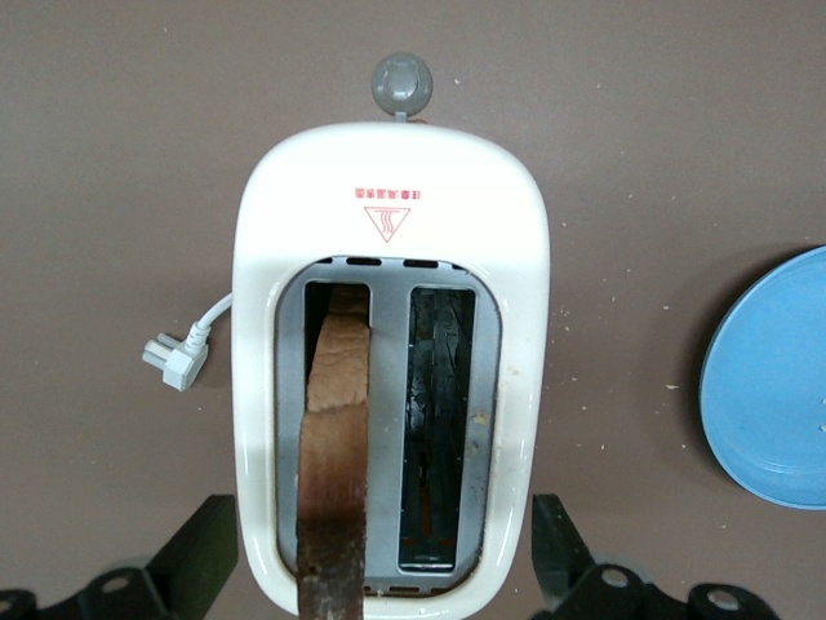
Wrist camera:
The remaining forward travel before the fingers are even with the blue plate at (764, 371) is 199mm.
Relative to the gripper, the blue plate at (764, 371) is on the right.
In the end effector frame, the vertical misalignment between the approach axis and the blue plate at (764, 371) is 4mm up.
